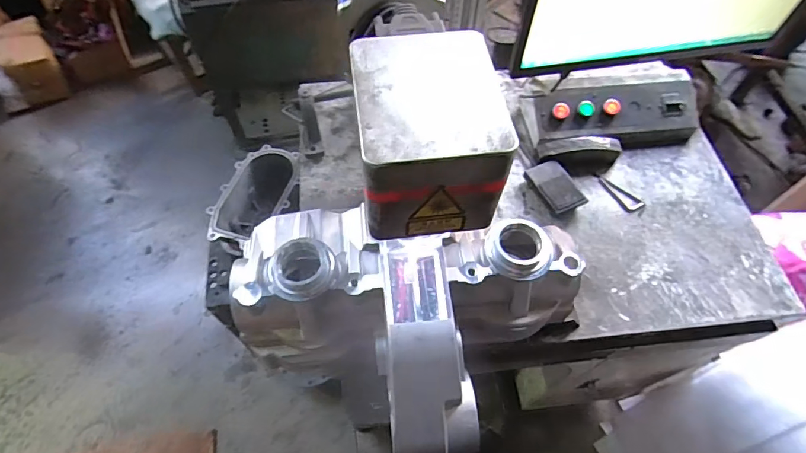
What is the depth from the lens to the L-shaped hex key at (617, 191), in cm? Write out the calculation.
Edges: (595, 175), (644, 207)
Actual size across the line of sight ≈ 10.8 cm
Size in pixels = sqrt((644 - 595)^2 + (207 - 175)^2) = 59 px
Focal length ≈ 460 px
Distance from the camera = focal length * actual size / size in pixels = 460 * 10.8 / 59 = 84.2 cm
